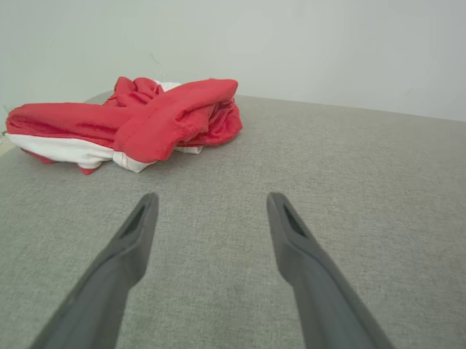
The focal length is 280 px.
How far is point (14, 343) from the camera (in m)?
0.153
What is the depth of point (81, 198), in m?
0.238
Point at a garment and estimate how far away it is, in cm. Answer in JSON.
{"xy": [150, 121], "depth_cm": 24.2}
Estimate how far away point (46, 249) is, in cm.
19.9
